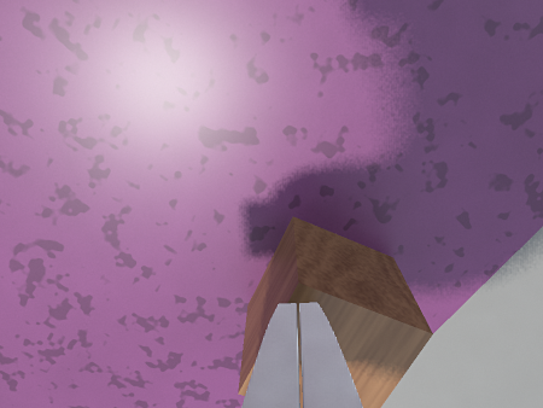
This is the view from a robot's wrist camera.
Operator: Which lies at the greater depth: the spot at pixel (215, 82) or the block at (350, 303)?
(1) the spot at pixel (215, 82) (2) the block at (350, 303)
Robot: 1
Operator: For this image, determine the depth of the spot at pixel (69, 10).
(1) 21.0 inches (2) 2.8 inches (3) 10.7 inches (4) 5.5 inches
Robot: 4
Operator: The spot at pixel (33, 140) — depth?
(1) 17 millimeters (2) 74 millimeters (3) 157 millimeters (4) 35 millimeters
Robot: 3
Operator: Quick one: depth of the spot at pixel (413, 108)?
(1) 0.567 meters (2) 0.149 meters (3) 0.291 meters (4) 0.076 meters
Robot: 2
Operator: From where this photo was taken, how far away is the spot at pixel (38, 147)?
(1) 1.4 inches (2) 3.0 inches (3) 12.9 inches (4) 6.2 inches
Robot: 4
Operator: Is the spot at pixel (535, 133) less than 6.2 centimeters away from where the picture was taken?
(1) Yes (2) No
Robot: 2
